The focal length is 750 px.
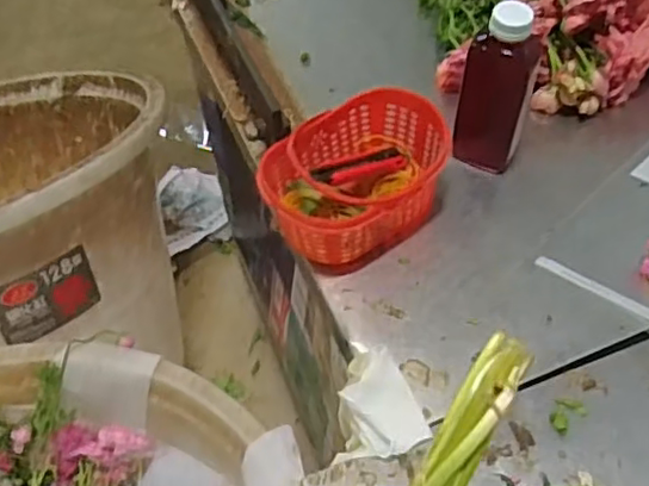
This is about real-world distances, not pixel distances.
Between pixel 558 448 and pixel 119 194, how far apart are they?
0.69 m

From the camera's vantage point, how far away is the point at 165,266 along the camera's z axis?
1279 millimetres

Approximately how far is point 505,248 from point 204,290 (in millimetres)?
1017

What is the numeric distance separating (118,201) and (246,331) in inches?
24.91

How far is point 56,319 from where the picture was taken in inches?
40.56

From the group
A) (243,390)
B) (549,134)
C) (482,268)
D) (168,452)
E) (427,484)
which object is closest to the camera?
(427,484)

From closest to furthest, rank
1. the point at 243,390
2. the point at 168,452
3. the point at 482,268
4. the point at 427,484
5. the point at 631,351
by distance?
the point at 427,484 → the point at 631,351 → the point at 482,268 → the point at 168,452 → the point at 243,390

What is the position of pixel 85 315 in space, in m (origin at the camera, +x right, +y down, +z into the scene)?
(-0.338, 0.102, 1.062)

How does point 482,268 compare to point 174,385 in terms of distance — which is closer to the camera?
point 482,268

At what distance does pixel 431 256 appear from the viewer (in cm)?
78.4

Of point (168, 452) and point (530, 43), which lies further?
point (168, 452)

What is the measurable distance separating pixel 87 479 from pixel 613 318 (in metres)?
0.73

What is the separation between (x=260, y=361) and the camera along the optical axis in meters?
1.59

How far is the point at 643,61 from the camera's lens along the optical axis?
883mm

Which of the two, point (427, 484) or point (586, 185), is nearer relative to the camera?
point (427, 484)

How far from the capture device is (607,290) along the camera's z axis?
75.8 cm

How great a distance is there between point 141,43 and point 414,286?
1866mm

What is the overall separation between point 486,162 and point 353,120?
161mm

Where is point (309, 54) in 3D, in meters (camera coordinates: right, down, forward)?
(-0.019, -0.248, 0.978)

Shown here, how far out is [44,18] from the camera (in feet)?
7.67

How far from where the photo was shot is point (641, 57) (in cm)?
88.1

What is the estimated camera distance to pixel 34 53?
231.8cm

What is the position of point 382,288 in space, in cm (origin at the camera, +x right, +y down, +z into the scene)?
(5.9, 4.7, 75.9)
